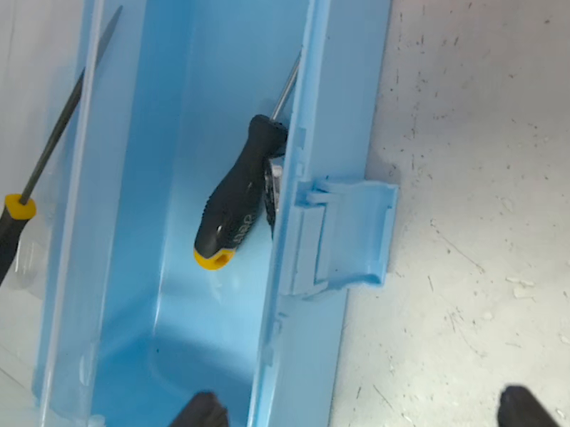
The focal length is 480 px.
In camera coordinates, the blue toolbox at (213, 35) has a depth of 30.8 cm.
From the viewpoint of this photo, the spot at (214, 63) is 30.9 cm away.
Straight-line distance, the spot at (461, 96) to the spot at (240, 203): 13.3 cm.
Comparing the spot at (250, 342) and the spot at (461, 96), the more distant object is the spot at (250, 342).
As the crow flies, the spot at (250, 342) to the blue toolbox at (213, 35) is 17.9 cm.
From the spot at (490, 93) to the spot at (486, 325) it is 10.0 cm.
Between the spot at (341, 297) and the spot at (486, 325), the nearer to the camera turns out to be the spot at (486, 325).
